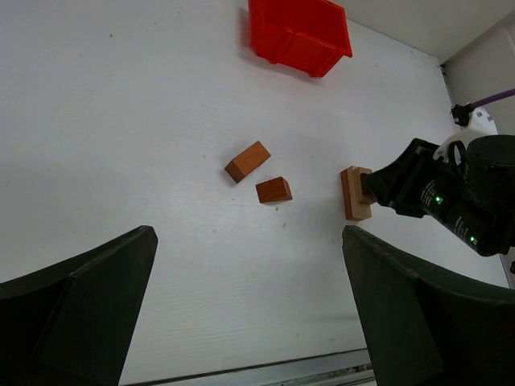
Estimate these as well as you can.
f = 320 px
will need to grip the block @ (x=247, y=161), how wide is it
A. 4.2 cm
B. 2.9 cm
B. 2.9 cm

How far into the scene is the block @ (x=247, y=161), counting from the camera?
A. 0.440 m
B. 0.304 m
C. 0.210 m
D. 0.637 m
A. 0.440 m

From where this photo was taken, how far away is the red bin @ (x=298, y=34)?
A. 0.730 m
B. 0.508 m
B. 0.508 m

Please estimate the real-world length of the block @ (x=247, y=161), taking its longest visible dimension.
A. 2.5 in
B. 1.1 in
A. 2.5 in

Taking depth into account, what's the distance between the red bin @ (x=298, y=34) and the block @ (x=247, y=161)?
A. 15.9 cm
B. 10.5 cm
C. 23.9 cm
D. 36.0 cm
C. 23.9 cm

